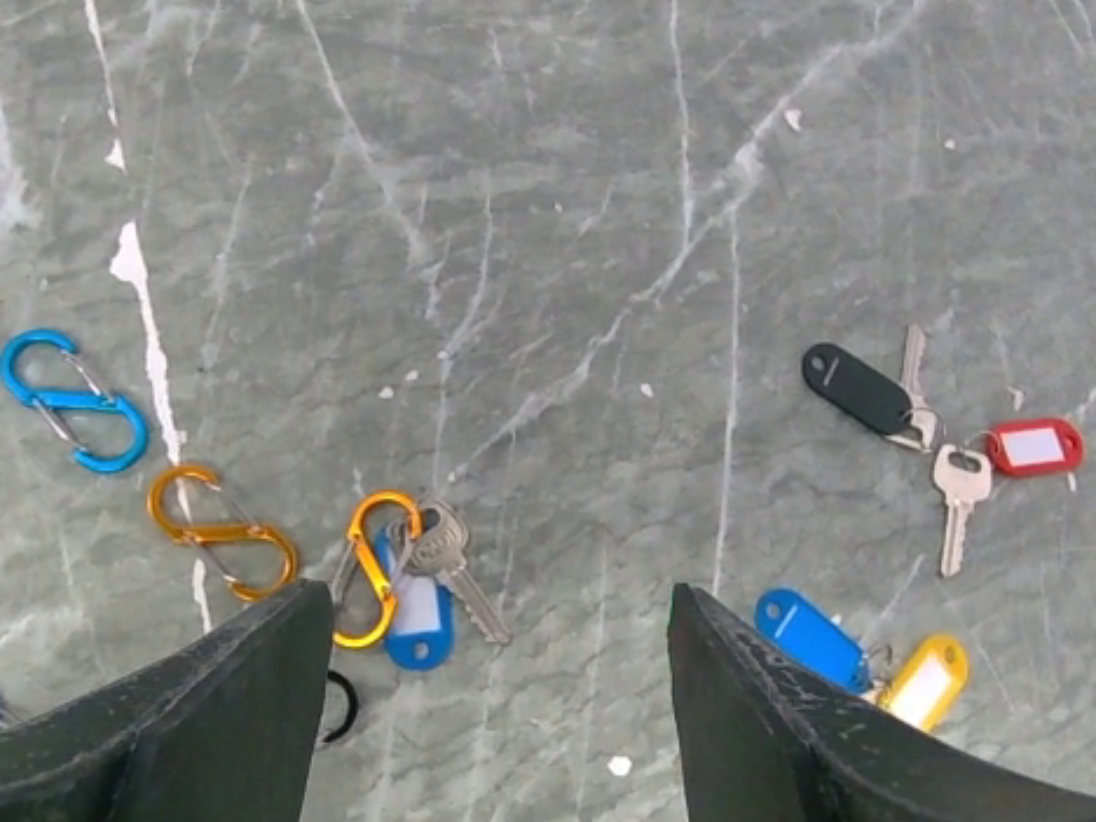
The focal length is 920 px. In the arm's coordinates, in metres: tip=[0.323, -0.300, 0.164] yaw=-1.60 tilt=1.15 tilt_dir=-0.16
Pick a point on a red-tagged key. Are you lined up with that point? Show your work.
Red-tagged key: at (1024, 448)
Going straight down, the gripper lands at: (411, 671)
Error right in the picture ≈ 0.241 m
Error up in the picture ≈ 0.094 m
Picture right, in the arm's axes = (cos(yaw), sin(yaw)) = (cos(-1.60), sin(-1.60)) = (-0.029, -1.000)
Picture up, in the arm's axes = (-sin(yaw), cos(yaw)) = (1.000, -0.029)
Move = error right × picture right + error up × picture up = 0.241 × (-0.029, -1.000) + 0.094 × (1.000, -0.029) = (0.087, -0.244) m
New position = tip + move = (0.323, -0.300) + (0.087, -0.244) = (0.410, -0.544) m
Length of the move = √(0.087² + (-0.244)²) = 0.259 m
Lined up (within 0.02 m)? 0.259 ≥ 0.02, so no
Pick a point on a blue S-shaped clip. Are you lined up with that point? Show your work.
Blue S-shaped clip: at (48, 401)
Going straight down, the gripper lands at: (411, 671)
Error right in the picture ≈ -0.113 m
Error up in the picture ≈ 0.076 m
Picture right, in the arm's axes = (cos(yaw), sin(yaw)) = (cos(-1.60), sin(-1.60)) = (-0.029, -1.000)
Picture up, in the arm's axes = (-sin(yaw), cos(yaw)) = (1.000, -0.029)
Move = error right × picture right + error up × picture up = -0.113 × (-0.029, -1.000) + 0.076 × (1.000, -0.029) = (0.079, 0.111) m
New position = tip + move = (0.323, -0.300) + (0.079, 0.111) = (0.402, -0.189) m
Length of the move = √(0.079² + 0.111²) = 0.136 m
Lined up (within 0.02 m)? 0.136 ≥ 0.02, so no
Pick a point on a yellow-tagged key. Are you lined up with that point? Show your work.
Yellow-tagged key: at (926, 687)
Going straight down, the gripper lands at: (411, 671)
Error right in the picture ≈ 0.186 m
Error up in the picture ≈ -0.001 m
Picture right, in the arm's axes = (cos(yaw), sin(yaw)) = (cos(-1.60), sin(-1.60)) = (-0.029, -1.000)
Picture up, in the arm's axes = (-sin(yaw), cos(yaw)) = (1.000, -0.029)
Move = error right × picture right + error up × picture up = 0.186 × (-0.029, -1.000) + (-0.001) × (1.000, -0.029) = (-0.006, -0.186) m
New position = tip + move = (0.323, -0.300) + (-0.006, -0.186) = (0.317, -0.486) m
Length of the move = √((-0.006)² + (-0.186)²) = 0.186 m
Lined up (within 0.02 m)? 0.186 ≥ 0.02, so no
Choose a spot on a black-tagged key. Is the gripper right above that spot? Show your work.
Black-tagged key: at (837, 373)
Going straight down, the gripper lands at: (411, 671)
Error right in the picture ≈ 0.158 m
Error up in the picture ≈ 0.117 m
Picture right, in the arm's axes = (cos(yaw), sin(yaw)) = (cos(-1.60), sin(-1.60)) = (-0.029, -1.000)
Picture up, in the arm's axes = (-sin(yaw), cos(yaw)) = (1.000, -0.029)
Move = error right × picture right + error up × picture up = 0.158 × (-0.029, -1.000) + 0.117 × (1.000, -0.029) = (0.112, -0.161) m
New position = tip + move = (0.323, -0.300) + (0.112, -0.161) = (0.435, -0.461) m
Length of the move = √(0.112² + (-0.161)²) = 0.196 m
Lined up (within 0.02 m)? 0.196 ≥ 0.02, so no
